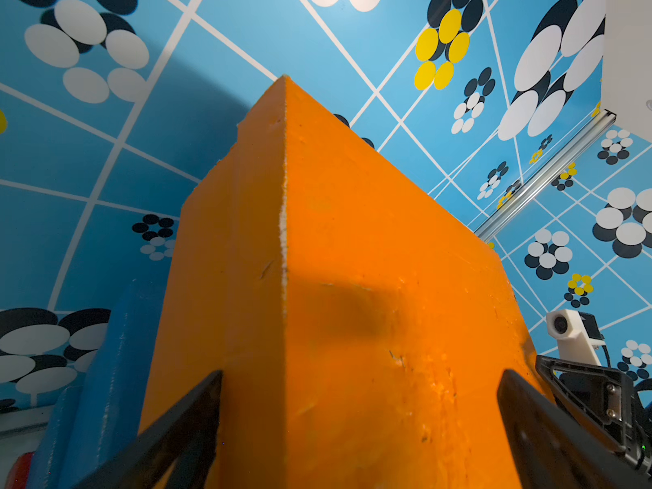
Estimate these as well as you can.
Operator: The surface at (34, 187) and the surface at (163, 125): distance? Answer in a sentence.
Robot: The distance of the surface at (34, 187) from the surface at (163, 125) is about 0.112 m.
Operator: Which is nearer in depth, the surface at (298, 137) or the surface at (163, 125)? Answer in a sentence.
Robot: Out of the surface at (298, 137) and the surface at (163, 125), closest to the camera is the surface at (298, 137).
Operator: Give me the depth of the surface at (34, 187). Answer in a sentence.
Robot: From the viewpoint of this photo, the surface at (34, 187) is 0.259 m away.
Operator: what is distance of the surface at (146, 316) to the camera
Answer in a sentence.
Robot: The camera sees the surface at (146, 316) at a depth of 0.225 m.
